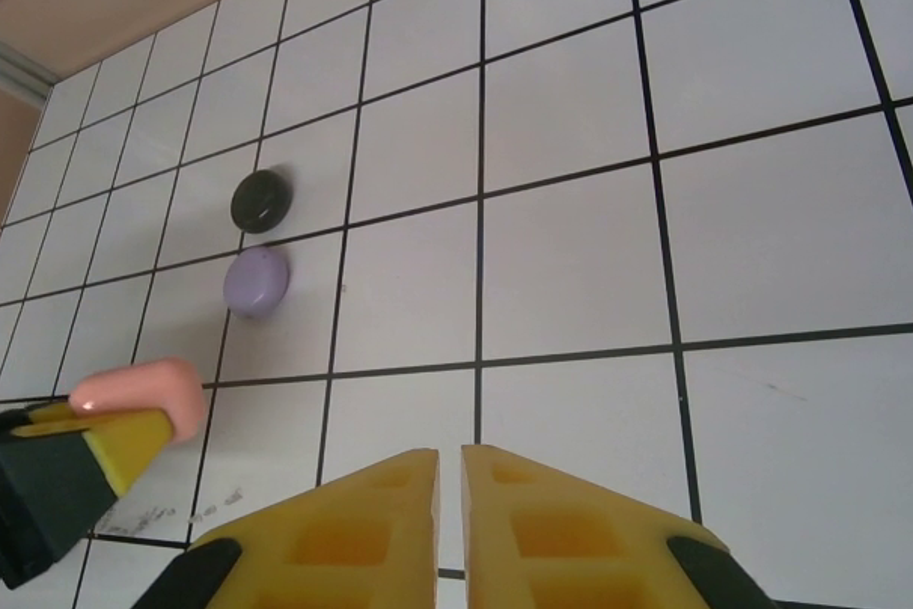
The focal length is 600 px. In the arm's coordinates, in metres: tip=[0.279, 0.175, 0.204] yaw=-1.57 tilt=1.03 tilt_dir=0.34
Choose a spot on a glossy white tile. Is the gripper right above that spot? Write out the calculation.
Glossy white tile: at (794, 225)
Where the gripper would land: (683, 526)
Offset right in the picture ≈ 0.072 m
Offset up in the picture ≈ 0.120 m
Picture right, in the arm's axes = (cos(yaw), sin(yaw)) = (cos(-1.57), sin(-1.57)) = (0.001, -1.000)
Picture up, in the arm's axes = (-sin(yaw), cos(yaw)) = (1.000, 0.001)
Move = offset right · picture right + offset up · picture up = 0.072 · (0.001, -1.000) + 0.120 · (1.000, 0.001) = (0.120, -0.072) m
New position = tip + move = (0.279, 0.175) + (0.120, -0.072) = (0.399, 0.103) m
Distance to move = √(0.120² + (-0.072)²) = 0.140 m
Lined up (within 0.02 m)? 0.140 ≥ 0.02, so no
